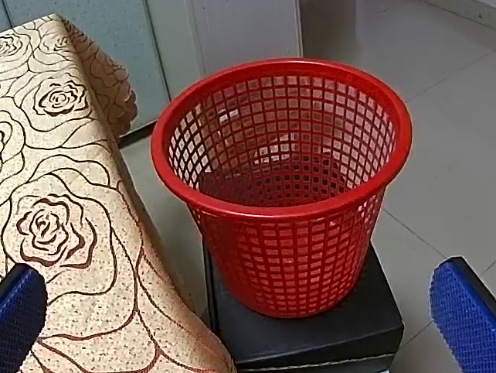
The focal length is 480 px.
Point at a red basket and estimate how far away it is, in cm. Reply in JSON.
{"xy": [283, 155], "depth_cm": 49.6}
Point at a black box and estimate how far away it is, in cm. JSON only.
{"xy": [351, 341], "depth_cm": 40.5}
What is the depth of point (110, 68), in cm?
77.5
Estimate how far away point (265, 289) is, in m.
0.386
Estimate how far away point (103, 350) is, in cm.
22.7
